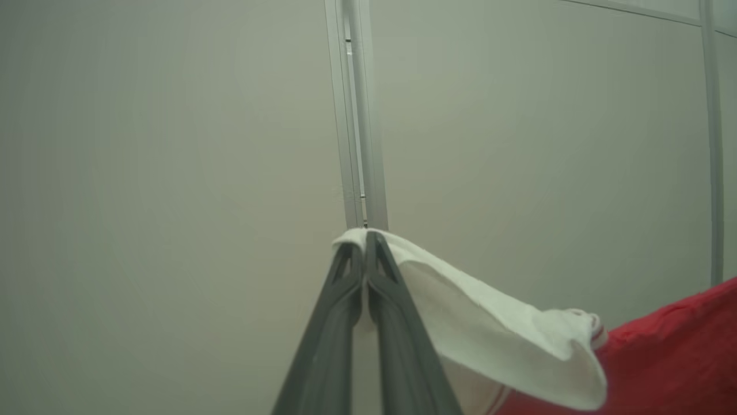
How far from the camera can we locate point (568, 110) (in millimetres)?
643

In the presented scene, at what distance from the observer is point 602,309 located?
70.8 centimetres

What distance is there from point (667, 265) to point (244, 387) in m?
1.139

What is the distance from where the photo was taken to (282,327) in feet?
1.510

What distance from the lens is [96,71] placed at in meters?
0.365

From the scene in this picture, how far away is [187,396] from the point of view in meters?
0.417

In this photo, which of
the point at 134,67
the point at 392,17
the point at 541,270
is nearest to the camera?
the point at 134,67

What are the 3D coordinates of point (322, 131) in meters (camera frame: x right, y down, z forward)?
(-0.077, -0.147, 0.469)

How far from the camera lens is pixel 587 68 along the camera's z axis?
653mm

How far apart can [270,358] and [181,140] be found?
1.188 ft

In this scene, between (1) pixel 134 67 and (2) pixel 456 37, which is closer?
(1) pixel 134 67

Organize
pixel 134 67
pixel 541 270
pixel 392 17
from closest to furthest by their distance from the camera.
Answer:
1. pixel 134 67
2. pixel 392 17
3. pixel 541 270

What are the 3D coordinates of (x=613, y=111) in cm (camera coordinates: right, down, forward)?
(62.0, -27.6, 69.2)

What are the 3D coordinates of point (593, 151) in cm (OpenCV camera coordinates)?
(55.1, -16.8, 67.9)

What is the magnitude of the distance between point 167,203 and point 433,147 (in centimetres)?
45.4

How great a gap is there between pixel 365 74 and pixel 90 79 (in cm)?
39.8

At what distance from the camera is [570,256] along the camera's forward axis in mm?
669

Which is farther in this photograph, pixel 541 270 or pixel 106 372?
pixel 541 270

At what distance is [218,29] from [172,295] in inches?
15.78

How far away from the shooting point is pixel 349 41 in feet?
1.527

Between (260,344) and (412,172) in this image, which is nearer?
(260,344)

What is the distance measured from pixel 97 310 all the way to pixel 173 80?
34.3cm

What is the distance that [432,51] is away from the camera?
52.6 centimetres
